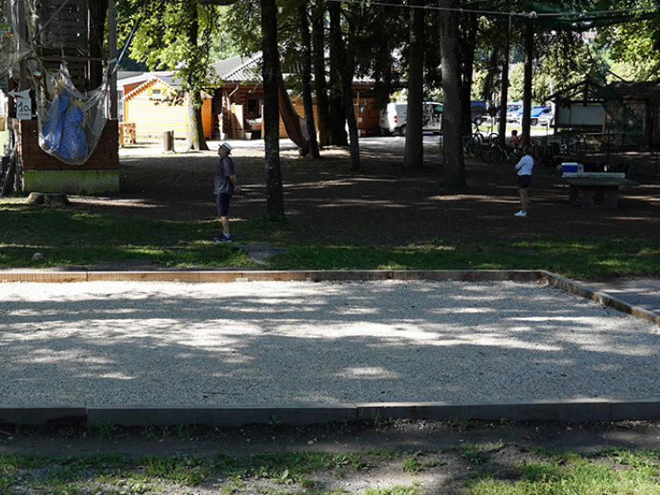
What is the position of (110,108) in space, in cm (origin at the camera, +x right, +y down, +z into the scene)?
(-554, -354, 2312)

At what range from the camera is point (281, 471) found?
6.25m

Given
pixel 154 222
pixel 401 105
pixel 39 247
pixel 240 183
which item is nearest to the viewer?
pixel 39 247

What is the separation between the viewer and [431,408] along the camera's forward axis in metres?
7.42

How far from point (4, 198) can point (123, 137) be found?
85.9 feet

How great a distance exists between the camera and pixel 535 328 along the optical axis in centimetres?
1050

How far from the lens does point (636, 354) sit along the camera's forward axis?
951 cm

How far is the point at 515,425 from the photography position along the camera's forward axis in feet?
24.7

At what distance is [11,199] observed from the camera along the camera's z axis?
2153 centimetres

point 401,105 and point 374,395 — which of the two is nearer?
point 374,395

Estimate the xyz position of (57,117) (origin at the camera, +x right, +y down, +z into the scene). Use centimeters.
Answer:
(-662, -318, 2199)

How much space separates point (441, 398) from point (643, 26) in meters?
27.9

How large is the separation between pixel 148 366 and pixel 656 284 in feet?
25.9

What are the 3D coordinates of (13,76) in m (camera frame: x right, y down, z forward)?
(-8.02, -4.35, 22.83)

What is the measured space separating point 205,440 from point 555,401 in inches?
111

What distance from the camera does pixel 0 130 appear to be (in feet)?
191

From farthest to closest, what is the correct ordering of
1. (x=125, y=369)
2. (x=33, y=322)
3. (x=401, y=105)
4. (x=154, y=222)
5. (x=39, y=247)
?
1. (x=401, y=105)
2. (x=154, y=222)
3. (x=39, y=247)
4. (x=33, y=322)
5. (x=125, y=369)

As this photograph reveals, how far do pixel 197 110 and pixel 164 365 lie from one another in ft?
115

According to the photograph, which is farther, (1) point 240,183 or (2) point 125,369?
(1) point 240,183

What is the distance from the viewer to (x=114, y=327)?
32.5 feet

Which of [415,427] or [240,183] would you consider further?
[240,183]

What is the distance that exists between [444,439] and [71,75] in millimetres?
18947

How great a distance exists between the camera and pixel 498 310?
11434 millimetres
